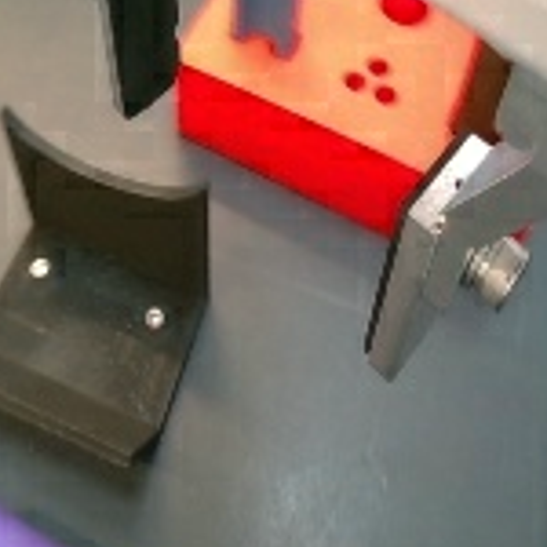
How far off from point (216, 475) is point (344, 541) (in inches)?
2.72

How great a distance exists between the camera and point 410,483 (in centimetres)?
30.1

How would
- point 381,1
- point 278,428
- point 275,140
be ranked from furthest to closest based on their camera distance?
point 381,1 > point 275,140 > point 278,428

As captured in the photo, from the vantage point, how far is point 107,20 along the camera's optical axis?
0.147 m

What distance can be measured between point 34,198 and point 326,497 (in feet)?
0.697

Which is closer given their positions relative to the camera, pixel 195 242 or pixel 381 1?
pixel 195 242

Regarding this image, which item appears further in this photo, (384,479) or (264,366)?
(264,366)

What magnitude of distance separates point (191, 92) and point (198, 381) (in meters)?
0.148

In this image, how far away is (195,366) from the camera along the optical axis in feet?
1.057

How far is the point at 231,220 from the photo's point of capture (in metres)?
0.374

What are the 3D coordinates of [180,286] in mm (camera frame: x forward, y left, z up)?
(338, 56, -6)

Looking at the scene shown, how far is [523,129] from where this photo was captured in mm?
100

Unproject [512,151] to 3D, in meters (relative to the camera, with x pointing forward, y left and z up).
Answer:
(0.104, -0.042, 0.016)

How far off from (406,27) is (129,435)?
0.273 m

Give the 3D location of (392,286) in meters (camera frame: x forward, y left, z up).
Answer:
(0.125, -0.025, -0.002)

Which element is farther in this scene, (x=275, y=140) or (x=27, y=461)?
(x=275, y=140)

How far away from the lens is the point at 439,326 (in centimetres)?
34.8

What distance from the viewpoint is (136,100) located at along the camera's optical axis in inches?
6.44

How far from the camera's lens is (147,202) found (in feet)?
0.994

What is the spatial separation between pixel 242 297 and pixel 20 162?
0.142 metres

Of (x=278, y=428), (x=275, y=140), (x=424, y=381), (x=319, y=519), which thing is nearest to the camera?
(x=319, y=519)

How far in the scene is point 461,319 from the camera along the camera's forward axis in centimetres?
35.2

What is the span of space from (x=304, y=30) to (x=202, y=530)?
0.819 feet
